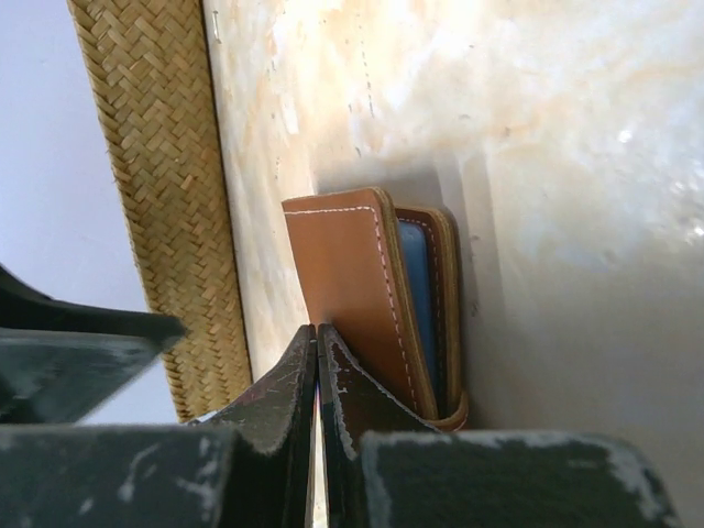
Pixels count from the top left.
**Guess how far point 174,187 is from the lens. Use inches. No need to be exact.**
Approx. 11 in

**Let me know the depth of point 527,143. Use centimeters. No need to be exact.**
Approx. 8 cm

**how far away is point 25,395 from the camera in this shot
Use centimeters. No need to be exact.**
Approx. 20 cm

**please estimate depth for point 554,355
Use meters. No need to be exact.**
Approx. 0.08 m

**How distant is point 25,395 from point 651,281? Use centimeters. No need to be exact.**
Approx. 23 cm

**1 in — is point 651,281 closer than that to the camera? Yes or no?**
No

